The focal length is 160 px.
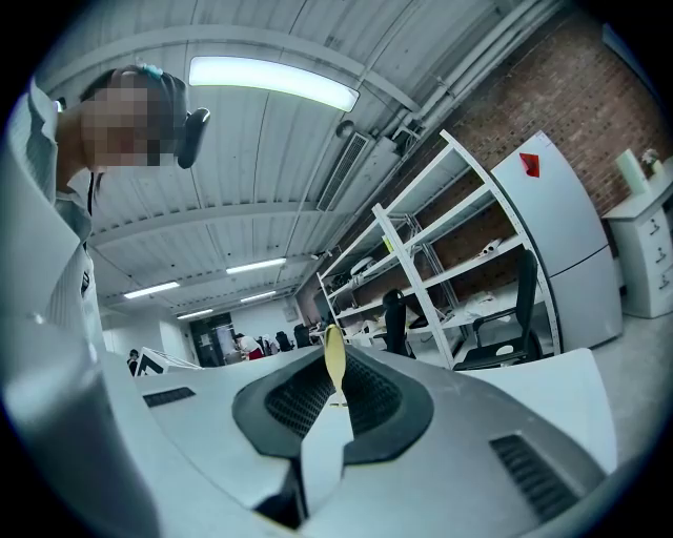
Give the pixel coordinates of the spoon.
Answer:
(332, 358)

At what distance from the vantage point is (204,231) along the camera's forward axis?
2.027 m

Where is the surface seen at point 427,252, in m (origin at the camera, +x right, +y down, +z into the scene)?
(1.096, -0.181, 1.813)

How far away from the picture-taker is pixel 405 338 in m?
1.377

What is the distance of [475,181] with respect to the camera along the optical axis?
1226 millimetres

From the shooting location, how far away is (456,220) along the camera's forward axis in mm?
1333

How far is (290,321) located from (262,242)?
4.224m

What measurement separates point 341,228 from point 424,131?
87.67 inches

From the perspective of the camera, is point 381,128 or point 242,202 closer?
point 381,128

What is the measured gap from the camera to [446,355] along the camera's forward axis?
4.076 feet

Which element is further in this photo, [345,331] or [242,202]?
[345,331]

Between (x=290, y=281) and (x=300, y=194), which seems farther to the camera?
(x=290, y=281)

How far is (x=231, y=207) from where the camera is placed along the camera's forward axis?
1.860 meters

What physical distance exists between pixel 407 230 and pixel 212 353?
7.728m

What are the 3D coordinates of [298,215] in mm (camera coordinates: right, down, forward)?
(-671, -852, 2516)

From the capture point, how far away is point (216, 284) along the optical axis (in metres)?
3.746

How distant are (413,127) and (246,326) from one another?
7.197 metres

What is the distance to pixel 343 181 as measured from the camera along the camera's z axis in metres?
1.915
